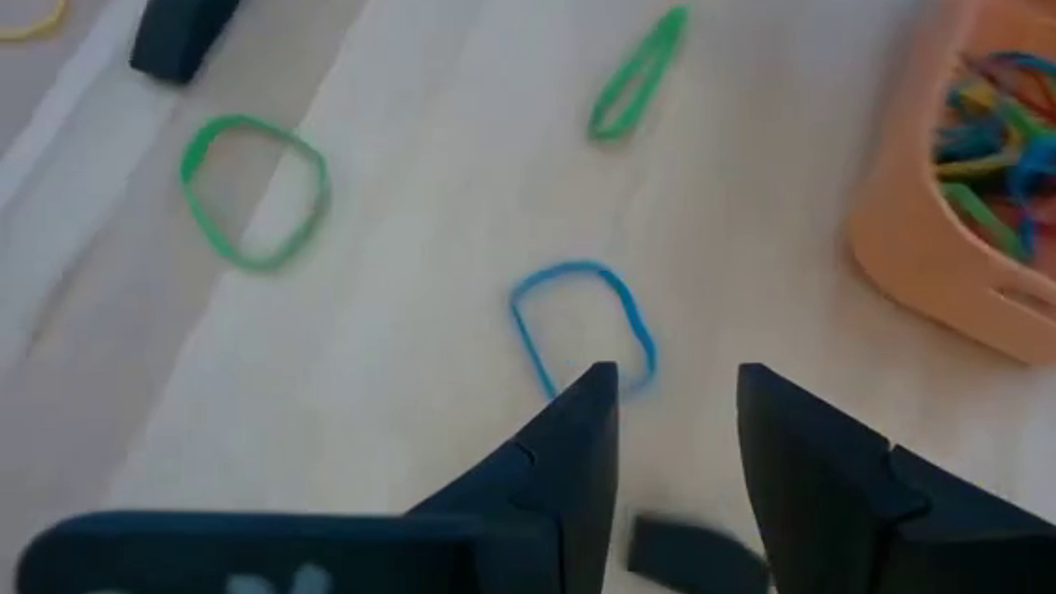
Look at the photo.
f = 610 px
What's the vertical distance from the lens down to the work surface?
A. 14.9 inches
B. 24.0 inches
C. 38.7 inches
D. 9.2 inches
D
